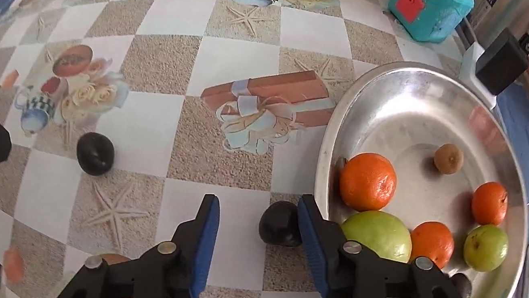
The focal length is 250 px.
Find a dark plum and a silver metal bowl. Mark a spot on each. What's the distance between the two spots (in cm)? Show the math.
Dark plum: pixel (280, 224), depth ≈ 12.0 cm
Silver metal bowl: pixel (399, 86), depth ≈ 17.0 cm
Difference in the image plane ≈ 13.1 cm
Depth difference = 17.0 − 12.0 = 5.0 cm
Straight-line distance = √(difference in the image plane² + depth difference²) = √(13.1² + 5.0²) = 14.0 cm
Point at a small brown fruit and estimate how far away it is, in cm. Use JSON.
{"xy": [448, 158], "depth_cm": 14.8}
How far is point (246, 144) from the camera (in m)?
0.16
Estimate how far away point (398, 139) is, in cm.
17.2
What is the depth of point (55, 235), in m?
0.12
